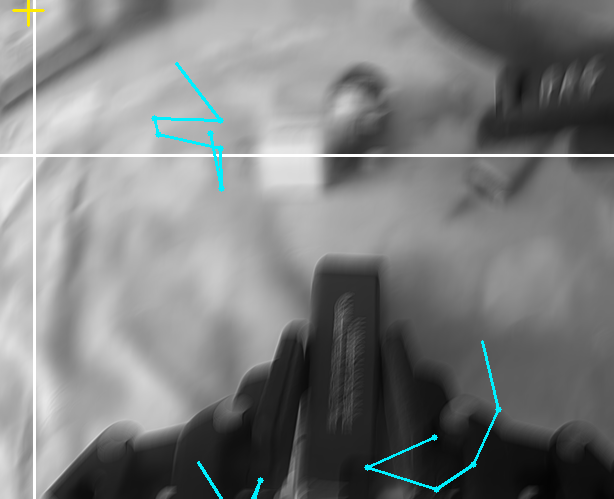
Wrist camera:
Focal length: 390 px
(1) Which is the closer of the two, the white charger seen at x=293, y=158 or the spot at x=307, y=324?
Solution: The spot at x=307, y=324.
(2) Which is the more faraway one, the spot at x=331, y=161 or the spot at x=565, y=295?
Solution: The spot at x=331, y=161.
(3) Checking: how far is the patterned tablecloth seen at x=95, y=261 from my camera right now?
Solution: 16.3 cm.
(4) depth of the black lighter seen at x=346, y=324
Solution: 12.2 cm.
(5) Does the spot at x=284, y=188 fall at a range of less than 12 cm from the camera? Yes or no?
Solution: No.
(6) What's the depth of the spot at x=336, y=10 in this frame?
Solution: 34.4 cm.
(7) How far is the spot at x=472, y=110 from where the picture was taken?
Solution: 19.6 cm.
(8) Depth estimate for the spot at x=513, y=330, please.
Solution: 12.8 cm.
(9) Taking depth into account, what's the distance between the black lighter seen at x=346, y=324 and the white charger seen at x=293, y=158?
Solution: 7.7 cm.
